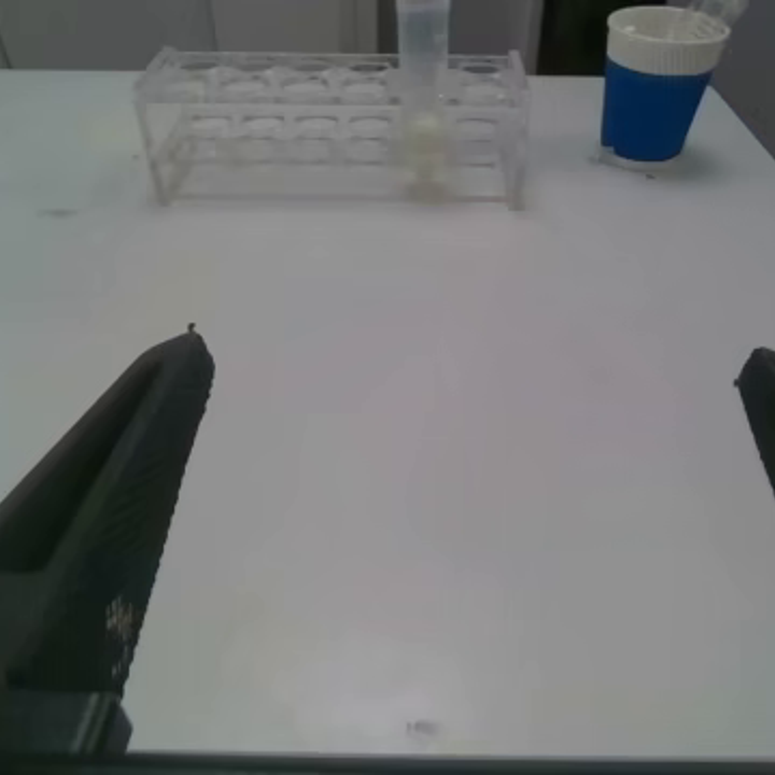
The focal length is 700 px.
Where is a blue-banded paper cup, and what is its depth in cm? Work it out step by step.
Position in the image: (668, 41)
Opposite edges: (606, 85), (703, 91)
Apparent size = √((703 - 606)² + (91 - 85)²) = 97 px
Physical size ≈ 6.2 cm
Depth = focal length · physical size / apparent size = 700 · 6.2 / 97 = 44.7 cm
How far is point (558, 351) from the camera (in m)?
0.35
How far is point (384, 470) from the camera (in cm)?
28.9
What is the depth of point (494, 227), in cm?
43.6
